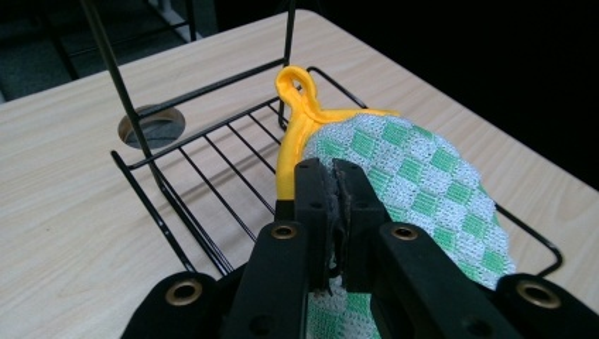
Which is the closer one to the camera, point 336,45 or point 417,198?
point 417,198

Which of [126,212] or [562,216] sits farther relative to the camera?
[562,216]

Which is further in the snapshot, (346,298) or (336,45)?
(336,45)

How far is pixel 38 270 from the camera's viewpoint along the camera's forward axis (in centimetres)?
16.7

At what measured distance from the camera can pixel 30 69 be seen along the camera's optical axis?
116.7 cm

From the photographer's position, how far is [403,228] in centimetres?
7.4

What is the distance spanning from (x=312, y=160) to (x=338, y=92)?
0.187 metres

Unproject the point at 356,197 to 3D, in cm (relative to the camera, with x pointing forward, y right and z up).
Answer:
(8.6, 1.6, -0.8)

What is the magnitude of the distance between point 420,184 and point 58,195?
0.216m

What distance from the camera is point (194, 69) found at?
0.287 metres

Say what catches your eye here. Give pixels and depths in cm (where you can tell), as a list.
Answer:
- round green-and-white checked pot holder (416,191): 13.3 cm
- black wire rack (214,170)

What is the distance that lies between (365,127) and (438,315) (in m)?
0.099

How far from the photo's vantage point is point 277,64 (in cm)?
20.1

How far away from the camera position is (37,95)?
9.60 inches

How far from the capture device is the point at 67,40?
127.7 centimetres

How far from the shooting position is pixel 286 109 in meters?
0.269

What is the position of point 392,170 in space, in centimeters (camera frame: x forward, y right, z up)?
(13.5, 4.0, 0.0)

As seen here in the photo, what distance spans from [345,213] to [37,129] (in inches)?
9.93
